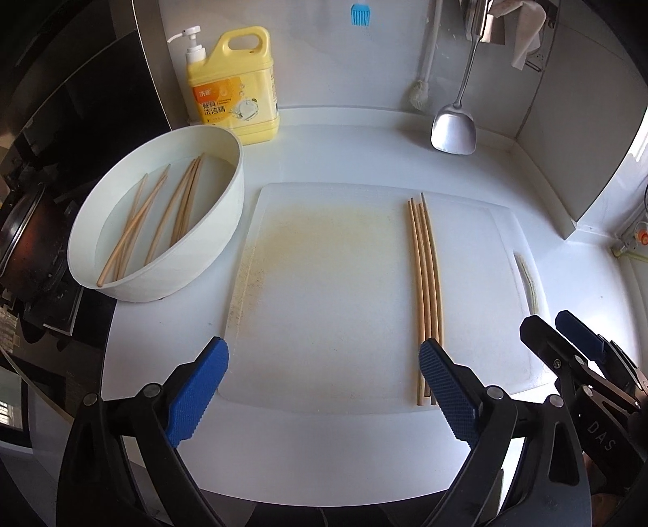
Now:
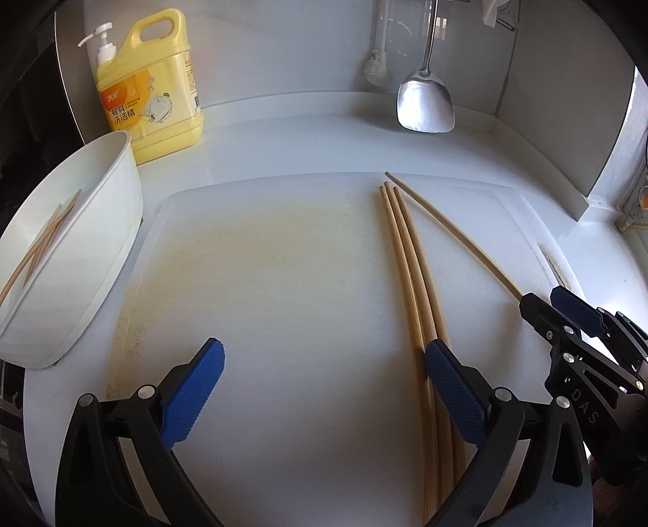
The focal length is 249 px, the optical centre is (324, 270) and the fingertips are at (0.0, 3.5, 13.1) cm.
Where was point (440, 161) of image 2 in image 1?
[457, 181]
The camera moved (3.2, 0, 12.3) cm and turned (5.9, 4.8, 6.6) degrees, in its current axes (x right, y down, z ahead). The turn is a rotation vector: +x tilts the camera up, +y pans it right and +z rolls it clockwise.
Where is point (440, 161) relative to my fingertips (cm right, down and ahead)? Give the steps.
Same point in image 1: (457, 181)
Lens distortion: too large to triangulate
Estimated depth: about 25.8 cm
Right of the camera: about 14.1 cm
Down from the camera: about -13.3 cm
From the fingertips = (right, down, depth) - fingertips = (14.1, -13.3, 25.8) - (0.0, 3.5, 13.1) = (14.1, -16.8, 12.7) cm
Would the fingertips close on that exact spot? no
